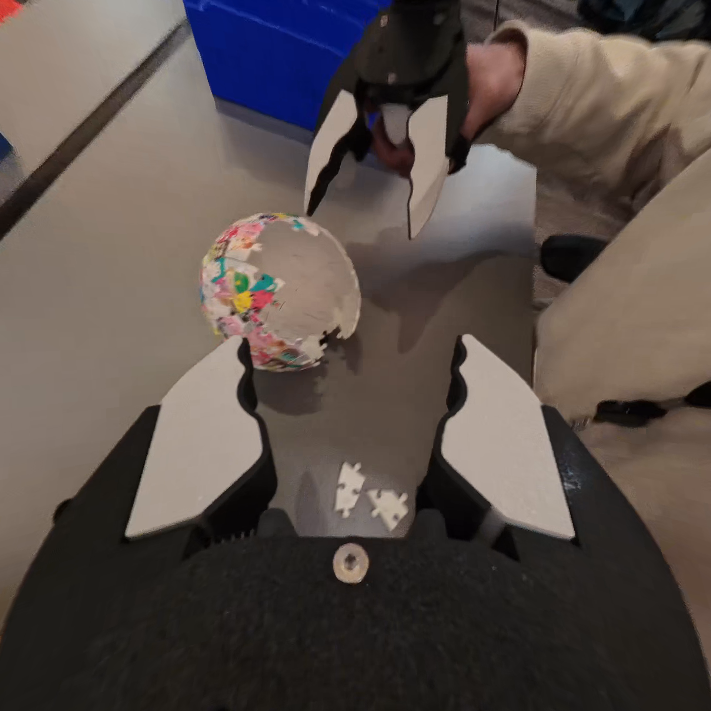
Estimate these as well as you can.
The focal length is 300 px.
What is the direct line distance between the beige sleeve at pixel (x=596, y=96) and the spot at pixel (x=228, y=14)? about 14.9 in
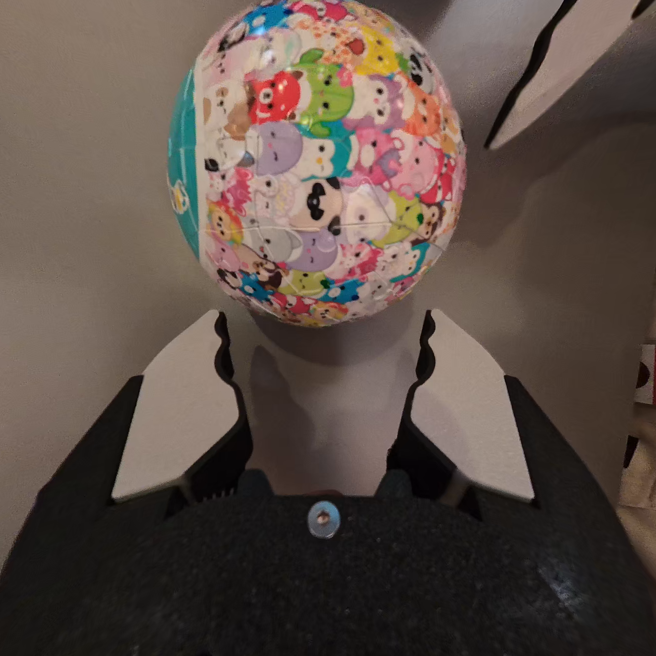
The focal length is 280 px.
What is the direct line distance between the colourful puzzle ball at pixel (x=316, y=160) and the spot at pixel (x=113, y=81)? about 8.6 in
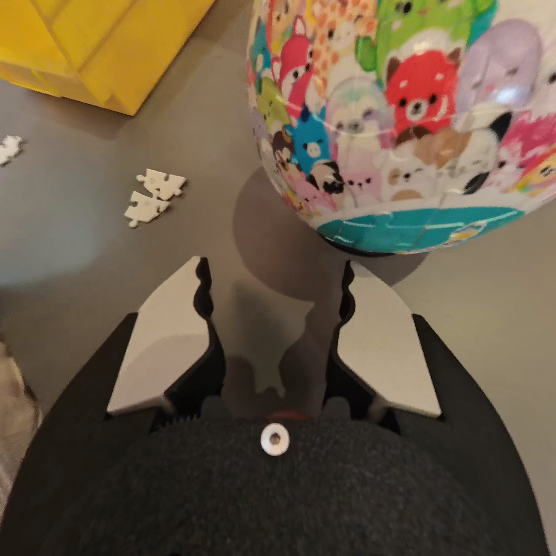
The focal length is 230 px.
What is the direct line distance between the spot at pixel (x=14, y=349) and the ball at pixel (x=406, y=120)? about 11.1 in
